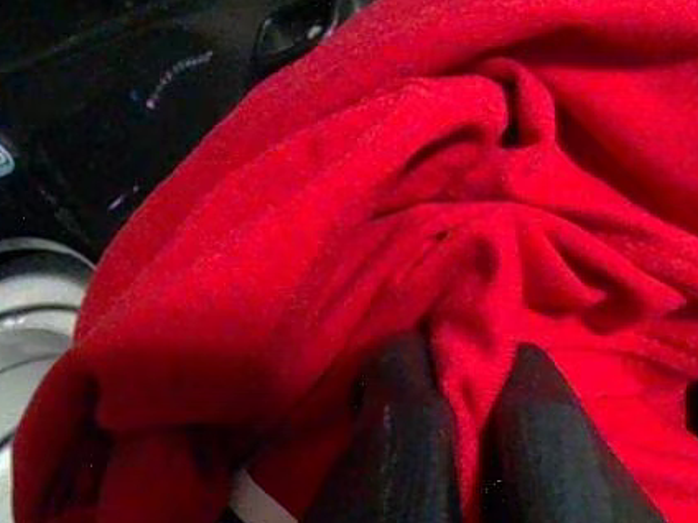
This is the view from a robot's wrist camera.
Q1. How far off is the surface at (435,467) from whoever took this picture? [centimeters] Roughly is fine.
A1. Looks like 6 cm.

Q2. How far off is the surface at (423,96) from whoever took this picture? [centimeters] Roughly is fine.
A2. Looks like 9 cm.

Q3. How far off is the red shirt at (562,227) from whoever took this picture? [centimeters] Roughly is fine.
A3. Looks like 10 cm.

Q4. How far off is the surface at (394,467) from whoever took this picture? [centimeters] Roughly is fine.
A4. Looks like 7 cm.

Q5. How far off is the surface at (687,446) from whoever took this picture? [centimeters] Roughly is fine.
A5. Looks like 10 cm.

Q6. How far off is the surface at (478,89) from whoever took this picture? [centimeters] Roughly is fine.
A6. Looks like 9 cm.

